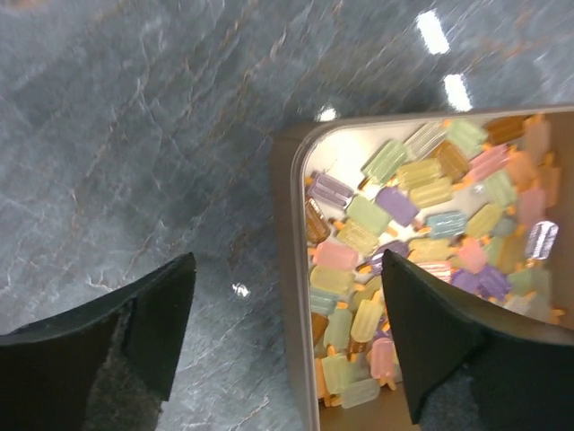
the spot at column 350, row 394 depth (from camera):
9.1 inches
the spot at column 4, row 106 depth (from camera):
6.2 inches
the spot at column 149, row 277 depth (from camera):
4.5 inches
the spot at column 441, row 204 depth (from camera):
8.8 inches
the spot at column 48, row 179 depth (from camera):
6.7 inches
